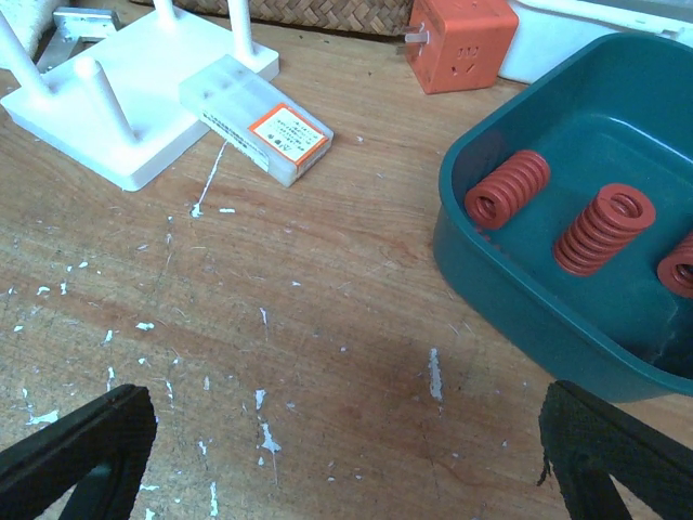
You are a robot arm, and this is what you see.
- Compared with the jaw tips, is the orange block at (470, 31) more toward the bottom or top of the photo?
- top
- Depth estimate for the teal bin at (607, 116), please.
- 325 millimeters
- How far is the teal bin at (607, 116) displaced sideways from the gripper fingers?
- right by 201 millimeters
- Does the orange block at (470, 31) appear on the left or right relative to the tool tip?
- right
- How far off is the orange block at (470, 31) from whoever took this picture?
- 296 millimeters
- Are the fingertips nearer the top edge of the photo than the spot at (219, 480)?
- yes
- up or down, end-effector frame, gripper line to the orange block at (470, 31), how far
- up by 82 millimeters
